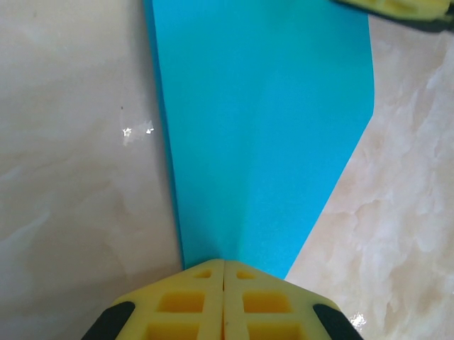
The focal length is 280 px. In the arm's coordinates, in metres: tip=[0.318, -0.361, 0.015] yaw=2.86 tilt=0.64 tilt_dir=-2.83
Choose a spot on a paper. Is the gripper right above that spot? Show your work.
Paper: at (262, 127)
Where the gripper would land: (222, 272)
Offset right in the picture ~ 0.014 m
Offset up in the picture ~ 0.049 m
Picture right, in the arm's axes = (cos(yaw), sin(yaw)) = (cos(2.86), sin(2.86)) = (-0.961, 0.278)
Picture up, in the arm's axes = (-sin(yaw), cos(yaw)) = (-0.278, -0.961)
Move = offset right * picture right + offset up * picture up = 0.014 * (-0.961, 0.278) + 0.049 * (-0.278, -0.961) = (-0.027, -0.043) m
New position = tip + move = (0.318, -0.361) + (-0.027, -0.043) = (0.291, -0.404) m
Length of the move = sqrt((-0.027)**2 + (-0.043)**2) = 0.051 m
Lined up (within 0.02 m)? 0.051 >= 0.02, so no
